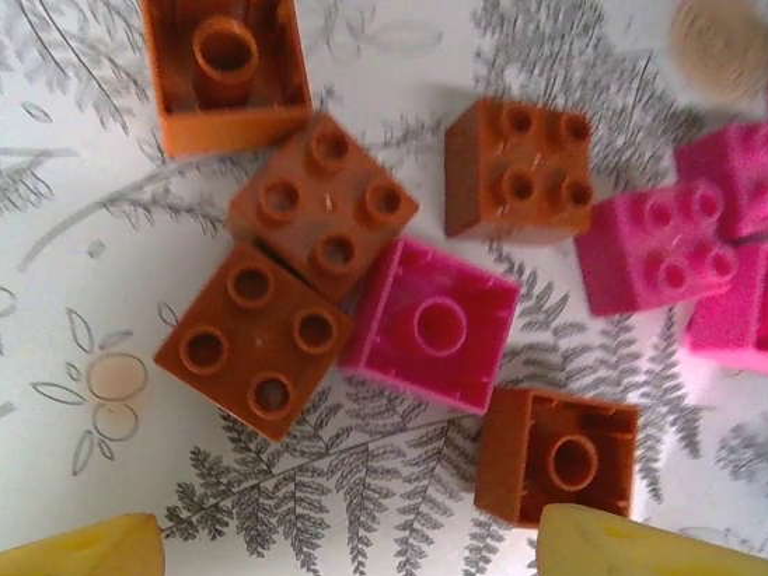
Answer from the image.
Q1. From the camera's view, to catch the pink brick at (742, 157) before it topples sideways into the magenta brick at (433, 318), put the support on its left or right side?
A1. left

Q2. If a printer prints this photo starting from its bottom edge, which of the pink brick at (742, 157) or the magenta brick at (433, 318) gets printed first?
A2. the magenta brick

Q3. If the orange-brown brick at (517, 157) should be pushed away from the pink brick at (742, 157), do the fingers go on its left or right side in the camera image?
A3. right

